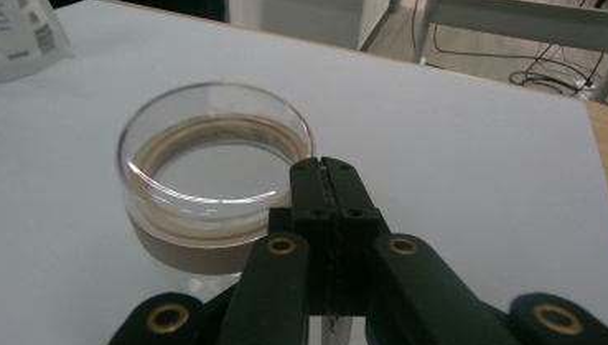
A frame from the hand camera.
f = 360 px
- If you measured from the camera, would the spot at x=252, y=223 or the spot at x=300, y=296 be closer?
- Should be the spot at x=300, y=296.
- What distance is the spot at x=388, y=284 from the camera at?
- The camera is 0.064 meters from the spot at x=388, y=284.
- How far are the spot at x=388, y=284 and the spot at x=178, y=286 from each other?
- Approximately 0.177 meters.
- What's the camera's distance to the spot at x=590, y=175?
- 0.298 meters from the camera.
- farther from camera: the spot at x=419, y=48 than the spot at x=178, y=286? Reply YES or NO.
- YES.
